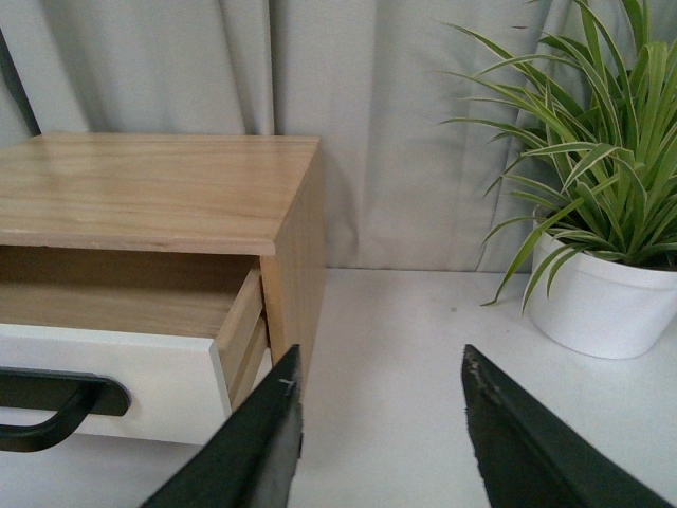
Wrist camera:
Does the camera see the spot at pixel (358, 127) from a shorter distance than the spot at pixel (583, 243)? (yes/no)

No.

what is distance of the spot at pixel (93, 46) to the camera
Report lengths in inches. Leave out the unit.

19.7

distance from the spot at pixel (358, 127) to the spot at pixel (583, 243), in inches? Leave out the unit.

11.2

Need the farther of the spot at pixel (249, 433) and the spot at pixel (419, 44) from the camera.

spot at pixel (419, 44)

